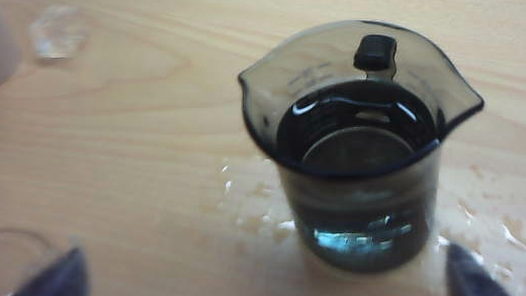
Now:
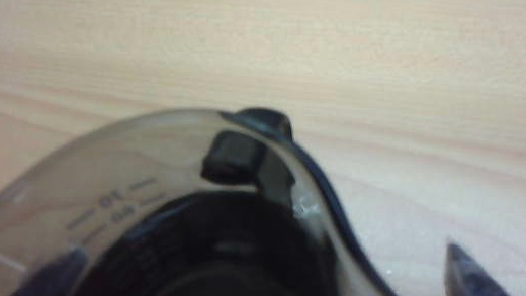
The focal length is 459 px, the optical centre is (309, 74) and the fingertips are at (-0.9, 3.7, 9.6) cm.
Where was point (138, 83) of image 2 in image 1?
[289, 27]
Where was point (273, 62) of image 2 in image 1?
[391, 19]
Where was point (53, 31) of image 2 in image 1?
out of view
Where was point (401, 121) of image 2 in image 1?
[488, 64]
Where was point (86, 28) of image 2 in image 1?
out of view
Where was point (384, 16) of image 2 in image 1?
out of view
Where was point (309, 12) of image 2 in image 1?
out of view
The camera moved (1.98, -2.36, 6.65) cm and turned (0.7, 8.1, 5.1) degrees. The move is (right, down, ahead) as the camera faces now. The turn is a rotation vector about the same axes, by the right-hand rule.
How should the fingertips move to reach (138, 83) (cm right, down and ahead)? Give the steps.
Match in image 1: (289, 27)
Lens distortion: small
Without the rotation = (289, 27) rotated by (-0.7, -8.1, -5.1) degrees = (219, 37)
Parallax in x = 219 - 138 = 81 px
Pixels from centre = 219 - 309 = -90 px
Depth = (focal length * move right - pixels from centre * move ahead) / parallax = (459 * 1.98 - (-90) * 6.65) / 81 = (908.82 - (-598.5)) / 81 = 1507.32 / 81 = 18.6 cm
Right of the camera = (x - centre x) * depth / focal length = (138 - 309) * 18.6 / 459 = -6.9 cm
Down from the camera = (y - centre y) * depth / focal length = (83 - 74) * 18.6 / 459 = 0.4 cm
Offset = (right, down, depth) - fingertips = (-6.9, 0.4, 18.6) - (-0.9, 3.7, 9.6) = (-6.0, -3.3, 9.0) cm
Is that point where the fingertips would close? no
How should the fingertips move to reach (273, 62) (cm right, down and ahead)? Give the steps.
Match in image 1: (391, 19)
Lens distortion: small
Without the rotation = (391, 19) rotated by (-0.7, -8.1, -5.1) degrees = (320, 21)
Parallax in x = 320 - 273 = 47 px
Pixels from centre = 320 - 309 = 11 px
Depth = (focal length * move right - pixels from centre * move ahead) / parallax = (459 * 1.98 - 11 * 6.65) / 47 = (908.82 - 73.15) / 47 = 835.67 / 47 = 17.8 cm
Right of the camera = (x - centre x) * depth / focal length = (273 - 309) * 17.8 / 459 = -1.4 cm
Down from the camera = (y - centre y) * depth / focal length = (62 - 74) * 17.8 / 459 = -0.5 cm
Offset = (right, down, depth) - fingertips = (-1.4, -0.5, 17.8) - (-0.9, 3.7, 9.6) = (-0.5, -4.2, 8.2) cm
Is that point where the fingertips would close? no
